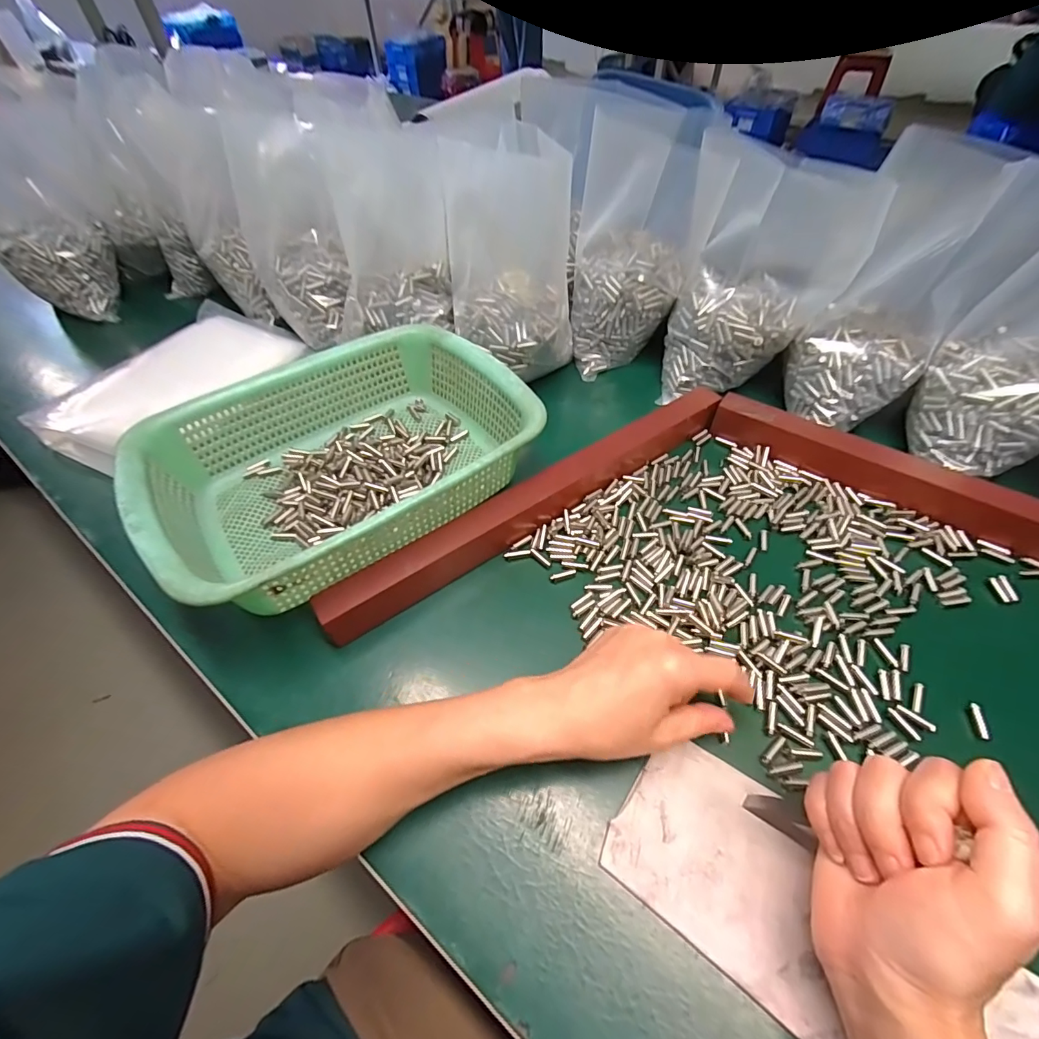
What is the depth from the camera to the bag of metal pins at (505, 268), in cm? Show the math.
Edge pixels: (501, 125), (523, 379)
True size across the line of sight ≈ 25.4 cm
Size in pixels = √((523 − 501)² + (379 − 125)²) = 255 px
Focal length ≈ 470 px
Distance = focal length × true size ÷ size in pixels = 470 × 25.4 ÷ 255 = 46.8 cm
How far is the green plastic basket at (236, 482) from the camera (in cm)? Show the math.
Edge pixels: (134, 549), (534, 392)
True size across the line of sight ≈ 36.9 cm
Size in pixels = √((534 − 134)² + (549 − 392)²) = 430 px
Distance = focal length × true size ÷ size in pixels = 470 × 36.9 ÷ 430 = 40.3 cm
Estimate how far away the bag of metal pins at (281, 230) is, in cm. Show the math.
Edge pixels: (256, 111), (322, 349)
True size across the line of sight ≈ 28.6 cm
Size in pixels = √((322 − 256)² + (349 − 111)²) = 247 px
Distance = focal length × true size ÷ size in pixels = 470 × 28.6 ÷ 247 = 54.4 cm
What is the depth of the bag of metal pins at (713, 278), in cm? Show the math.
Edge pixels: (722, 130), (666, 404)
True size across the line of sight ≈ 26.8 cm
Size in pixels = √((722 − 666)² + (404 − 130)²) = 280 px
Distance = focal length × true size ÷ size in pixels = 470 × 26.8 ÷ 280 = 45.0 cm
